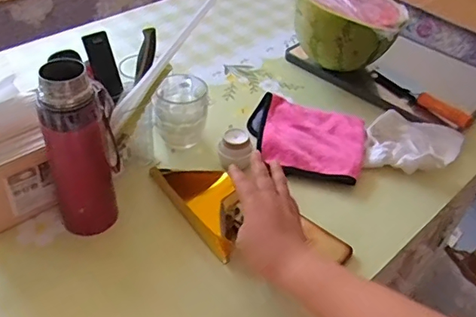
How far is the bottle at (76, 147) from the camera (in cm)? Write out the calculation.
Endpoints: (59, 58), (100, 233)
Actual span: about 20.5 cm
Apparent span = sqrt((100 - 59)^2 + (233 - 58)^2) = 180 px
Focal length: about 490 px
Distance = focal length * actual span / apparent span = 490 * 20.5 / 180 = 55.8 cm
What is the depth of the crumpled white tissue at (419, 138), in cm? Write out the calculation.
Endpoints: (366, 128), (463, 143)
Actual span: about 15.0 cm
Apparent span = sqrt((463 - 366)^2 + (143 - 128)^2) = 98 px
Distance = focal length * actual span / apparent span = 490 * 15.0 / 98 = 75.0 cm
